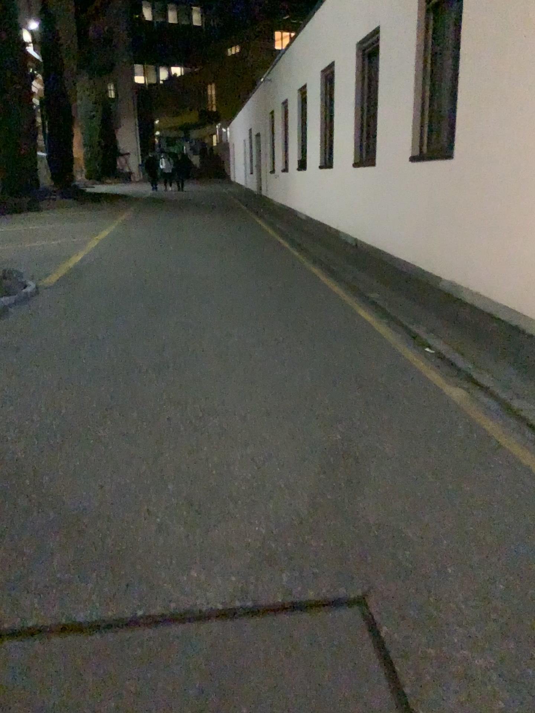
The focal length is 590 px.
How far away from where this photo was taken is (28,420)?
325 centimetres

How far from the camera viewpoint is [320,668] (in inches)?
66.7

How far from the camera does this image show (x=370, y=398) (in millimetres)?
3600

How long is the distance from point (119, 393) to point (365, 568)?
2.04 metres

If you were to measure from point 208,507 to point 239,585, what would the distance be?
1.63 feet

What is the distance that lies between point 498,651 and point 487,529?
2.05 feet

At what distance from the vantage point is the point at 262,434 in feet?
10.3

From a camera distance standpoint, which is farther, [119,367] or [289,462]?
[119,367]

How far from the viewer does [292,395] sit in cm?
363

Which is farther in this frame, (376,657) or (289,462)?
(289,462)

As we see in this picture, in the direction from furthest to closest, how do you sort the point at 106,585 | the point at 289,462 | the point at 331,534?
1. the point at 289,462
2. the point at 331,534
3. the point at 106,585

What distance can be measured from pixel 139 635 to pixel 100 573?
0.34 m

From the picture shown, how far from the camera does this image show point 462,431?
10.4 feet

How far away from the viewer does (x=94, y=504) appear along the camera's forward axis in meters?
2.48

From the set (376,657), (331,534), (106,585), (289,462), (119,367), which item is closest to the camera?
(376,657)

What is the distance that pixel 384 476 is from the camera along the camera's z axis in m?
2.71

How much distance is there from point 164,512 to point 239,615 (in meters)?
0.66

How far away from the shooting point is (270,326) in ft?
16.4

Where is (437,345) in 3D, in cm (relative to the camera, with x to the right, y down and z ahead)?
(131, -3, 452)

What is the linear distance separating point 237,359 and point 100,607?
2.45m

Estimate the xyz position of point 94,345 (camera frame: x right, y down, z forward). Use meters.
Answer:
(-1.30, -0.02, 4.48)

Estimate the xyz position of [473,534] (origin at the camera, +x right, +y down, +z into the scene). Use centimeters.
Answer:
(80, 72, 229)
